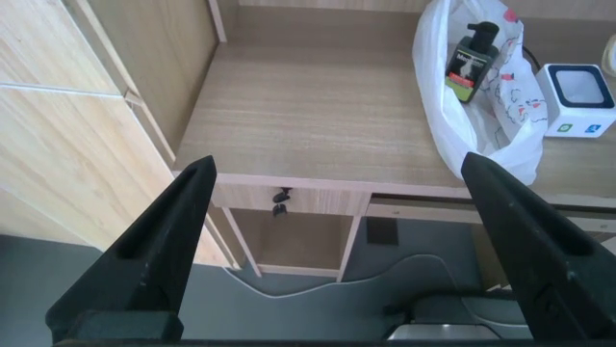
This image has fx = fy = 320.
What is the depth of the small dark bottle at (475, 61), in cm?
49.7
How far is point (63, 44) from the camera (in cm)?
36.5
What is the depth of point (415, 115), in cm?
56.0
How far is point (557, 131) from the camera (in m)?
0.52
